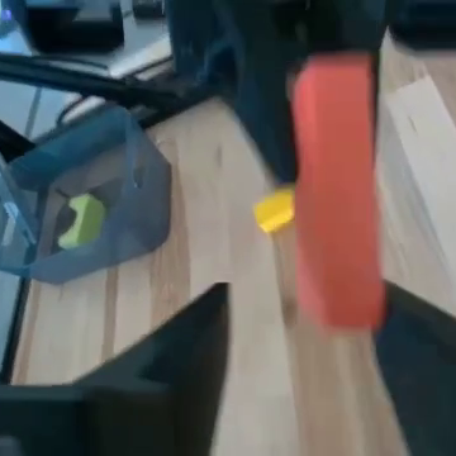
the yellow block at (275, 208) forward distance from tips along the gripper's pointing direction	26 centimeters
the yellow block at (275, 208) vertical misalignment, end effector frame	5 centimeters down
